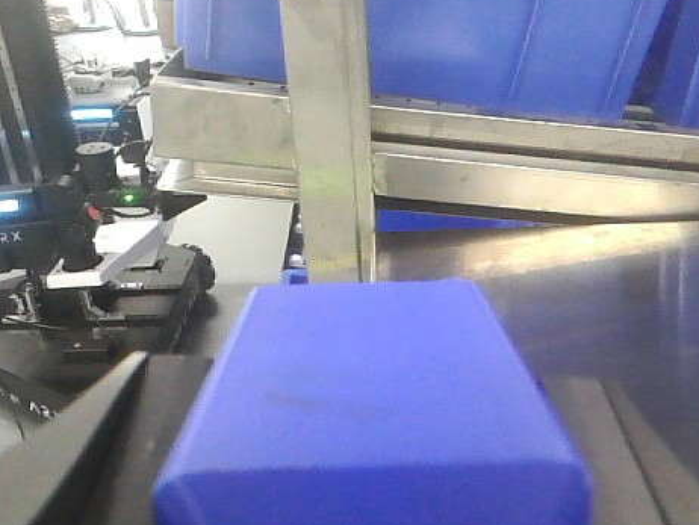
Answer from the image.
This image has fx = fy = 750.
<question>Please report how much more distance separates the camera from the black upright rail at pixel (17, 41) than from the spot at (480, 490).
1: 48.1 inches 2: 22.9 inches 3: 10.9 inches</question>
<answer>1</answer>
<question>What distance is the spot at (581, 215) from the camera at?
1: 25.8 inches 2: 14.0 inches</question>
<answer>1</answer>
<question>Give me the depth of the spot at (309, 212).
1: 24.9 inches 2: 17.7 inches 3: 49.7 inches 4: 35.2 inches</question>
<answer>1</answer>
<question>What's the depth to the spot at (630, 268)?
1: 23.0 inches 2: 10.5 inches 3: 2.2 inches 4: 4.8 inches</question>
<answer>1</answer>
<question>How far off is the spot at (410, 459) from whoever took this picture?
1: 4.2 inches 2: 1.9 inches 3: 2.9 inches</question>
<answer>3</answer>
